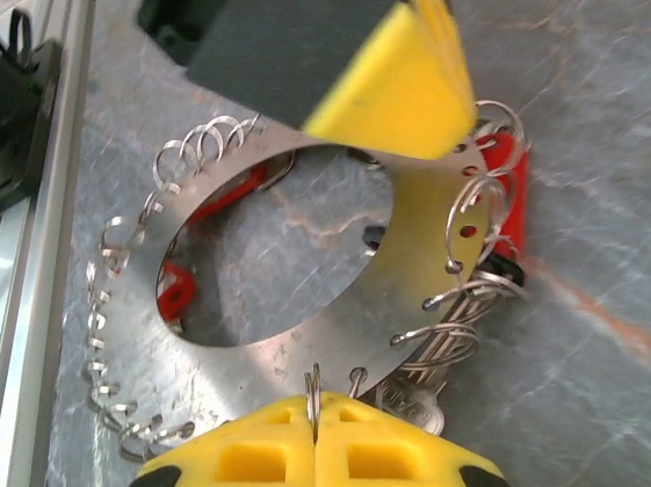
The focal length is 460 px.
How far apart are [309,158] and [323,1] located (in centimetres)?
10.2

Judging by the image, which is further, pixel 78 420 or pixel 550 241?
pixel 78 420

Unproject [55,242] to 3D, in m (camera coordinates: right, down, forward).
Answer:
(-0.146, 0.000, 0.242)

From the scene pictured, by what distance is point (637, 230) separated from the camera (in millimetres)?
125

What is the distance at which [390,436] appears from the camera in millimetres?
72

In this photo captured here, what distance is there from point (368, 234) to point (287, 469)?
102mm

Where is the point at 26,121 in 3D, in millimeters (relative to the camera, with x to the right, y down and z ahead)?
(-212, -87, 316)

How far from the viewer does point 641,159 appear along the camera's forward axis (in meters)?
0.135

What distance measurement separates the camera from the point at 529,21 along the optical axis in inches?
7.19

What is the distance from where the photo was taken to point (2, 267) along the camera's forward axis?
0.820 ft

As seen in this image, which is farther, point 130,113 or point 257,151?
point 130,113

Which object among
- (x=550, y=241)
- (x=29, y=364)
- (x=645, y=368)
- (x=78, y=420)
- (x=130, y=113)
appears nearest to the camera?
(x=645, y=368)

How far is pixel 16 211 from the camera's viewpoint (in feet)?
0.911

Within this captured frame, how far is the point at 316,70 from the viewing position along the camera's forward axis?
9.8 cm

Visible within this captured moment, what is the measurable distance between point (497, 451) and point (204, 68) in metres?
0.117

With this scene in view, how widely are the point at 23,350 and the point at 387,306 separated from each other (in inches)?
7.03

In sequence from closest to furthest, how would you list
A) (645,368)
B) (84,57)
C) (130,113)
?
(645,368) < (130,113) < (84,57)

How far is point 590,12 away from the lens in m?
0.172

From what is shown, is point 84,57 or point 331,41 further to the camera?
point 84,57

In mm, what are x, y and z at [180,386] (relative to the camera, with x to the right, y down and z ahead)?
(-44, 44, 136)

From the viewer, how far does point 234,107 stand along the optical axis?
0.236 metres

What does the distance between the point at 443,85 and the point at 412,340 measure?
62 millimetres

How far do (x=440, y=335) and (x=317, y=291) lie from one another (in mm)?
51
